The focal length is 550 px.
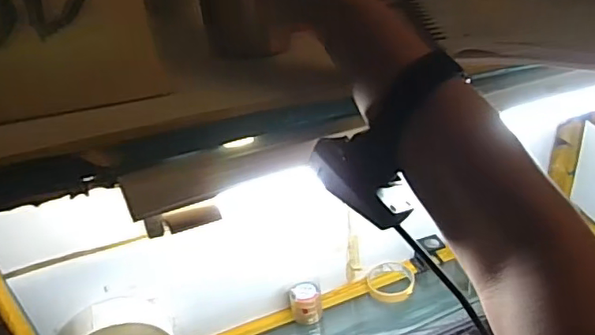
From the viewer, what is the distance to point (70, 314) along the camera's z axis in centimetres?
81.9

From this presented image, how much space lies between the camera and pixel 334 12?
0.354 meters

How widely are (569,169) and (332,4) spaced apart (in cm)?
91.8

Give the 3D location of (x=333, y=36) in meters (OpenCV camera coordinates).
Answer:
(0.025, -0.082, 0.360)

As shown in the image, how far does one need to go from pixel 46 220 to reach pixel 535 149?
0.901m

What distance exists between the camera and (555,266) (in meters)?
0.250

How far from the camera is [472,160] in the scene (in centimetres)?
29.7

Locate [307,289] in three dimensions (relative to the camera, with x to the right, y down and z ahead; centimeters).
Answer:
(2.0, 20.4, 91.5)

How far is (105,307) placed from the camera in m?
0.825

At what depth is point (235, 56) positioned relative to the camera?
453 mm

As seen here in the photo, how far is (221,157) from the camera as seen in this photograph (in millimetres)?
395

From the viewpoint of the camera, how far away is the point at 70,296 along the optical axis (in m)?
0.822

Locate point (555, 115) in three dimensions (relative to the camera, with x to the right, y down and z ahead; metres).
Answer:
(0.502, -0.104, 1.018)

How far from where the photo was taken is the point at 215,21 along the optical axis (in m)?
0.441

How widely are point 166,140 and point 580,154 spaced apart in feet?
3.078

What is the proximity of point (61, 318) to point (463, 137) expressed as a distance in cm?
70.3

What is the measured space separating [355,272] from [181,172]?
0.644 m
